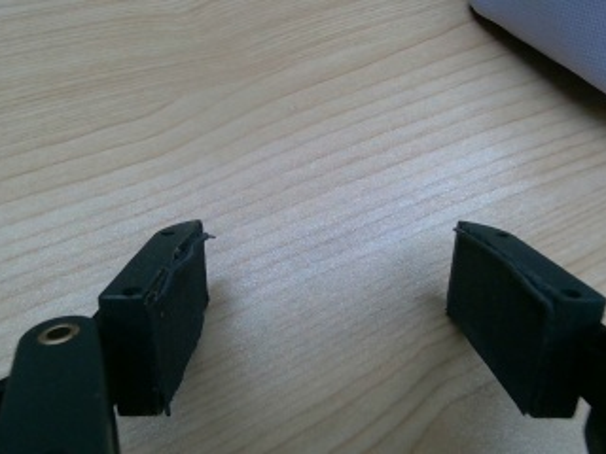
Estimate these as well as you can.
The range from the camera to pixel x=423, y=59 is 0.16m.
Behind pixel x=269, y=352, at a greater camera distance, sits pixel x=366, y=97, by 0.04m.
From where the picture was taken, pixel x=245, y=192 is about 0.12m away.
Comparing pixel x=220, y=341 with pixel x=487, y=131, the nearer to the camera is pixel x=220, y=341.
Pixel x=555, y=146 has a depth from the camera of 0.14m.
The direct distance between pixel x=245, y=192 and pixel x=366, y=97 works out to 0.06m.
